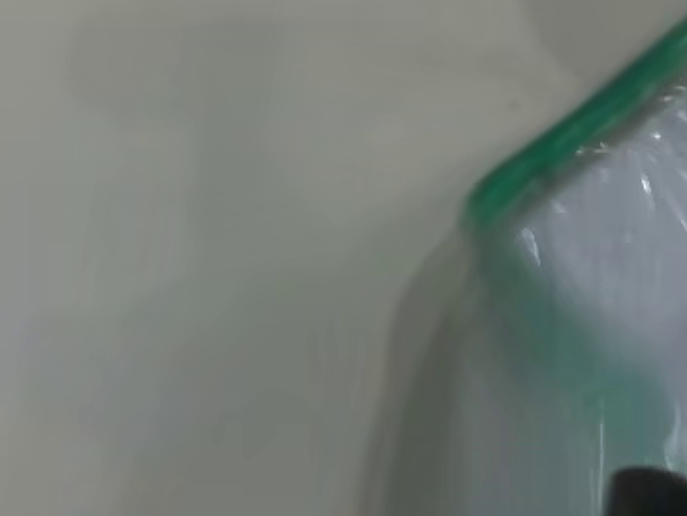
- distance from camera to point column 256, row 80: 35.3cm.
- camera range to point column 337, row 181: 33.8cm.
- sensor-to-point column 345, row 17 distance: 36.7cm.
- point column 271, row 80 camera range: 35.3cm.
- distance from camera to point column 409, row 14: 37.1cm.
